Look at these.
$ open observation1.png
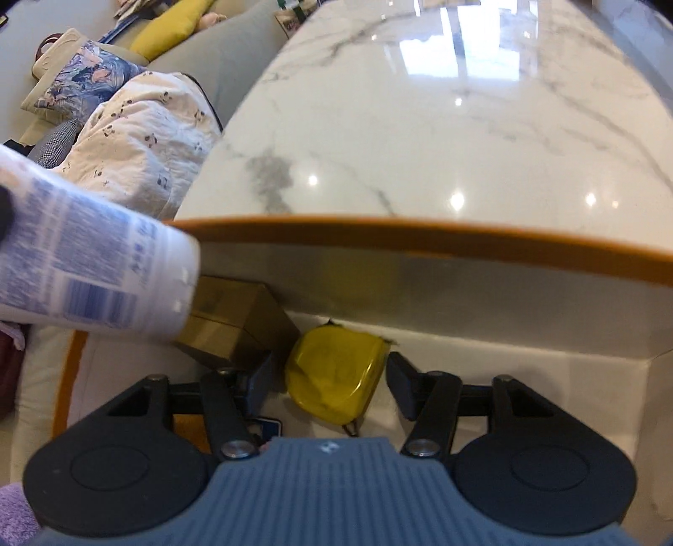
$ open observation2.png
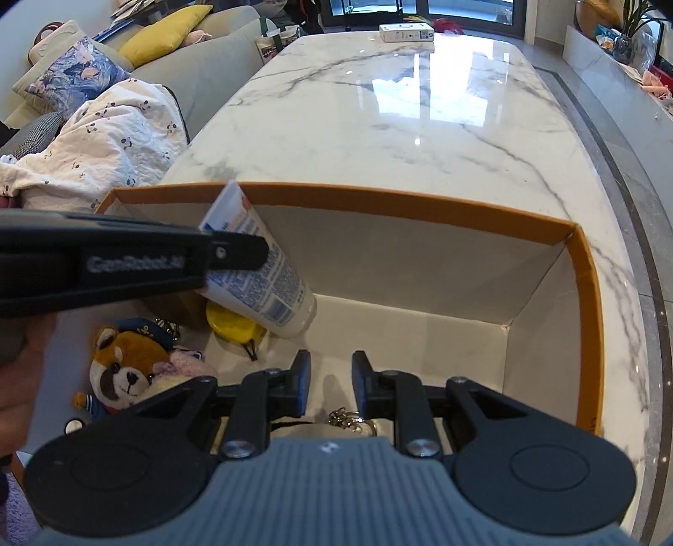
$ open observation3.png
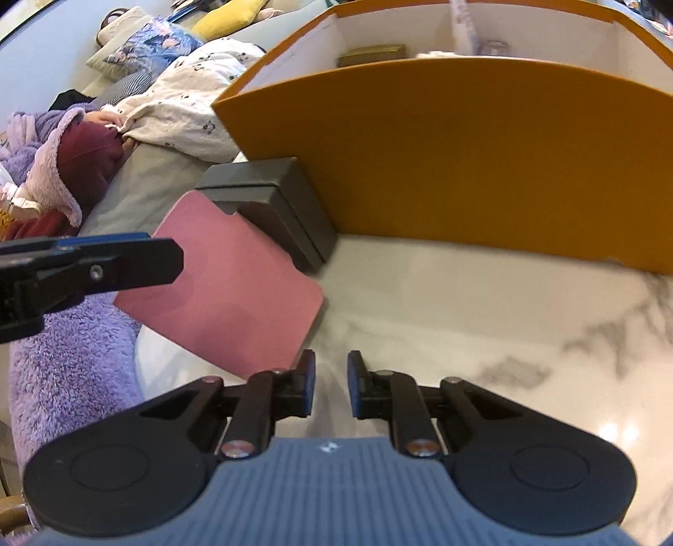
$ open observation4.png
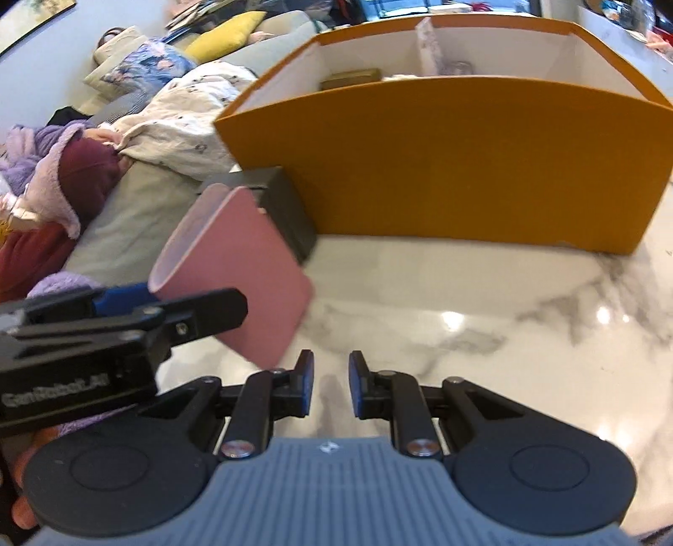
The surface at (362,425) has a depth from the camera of 164 mm.
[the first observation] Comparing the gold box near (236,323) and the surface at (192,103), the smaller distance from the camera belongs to the gold box near (236,323).
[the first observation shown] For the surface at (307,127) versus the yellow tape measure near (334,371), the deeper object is the surface at (307,127).
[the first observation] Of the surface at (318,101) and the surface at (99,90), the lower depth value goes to the surface at (318,101).
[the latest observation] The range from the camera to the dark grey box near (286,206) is 216 mm.
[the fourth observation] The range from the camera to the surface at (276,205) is 206 mm.
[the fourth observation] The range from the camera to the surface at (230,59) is 1041 mm.
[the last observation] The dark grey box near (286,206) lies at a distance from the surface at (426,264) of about 104 mm.
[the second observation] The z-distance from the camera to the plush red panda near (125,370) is 174 mm.
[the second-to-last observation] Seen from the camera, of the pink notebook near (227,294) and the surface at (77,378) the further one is the surface at (77,378).
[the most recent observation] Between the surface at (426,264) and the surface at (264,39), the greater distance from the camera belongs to the surface at (264,39).
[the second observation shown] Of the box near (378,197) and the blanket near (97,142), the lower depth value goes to the box.
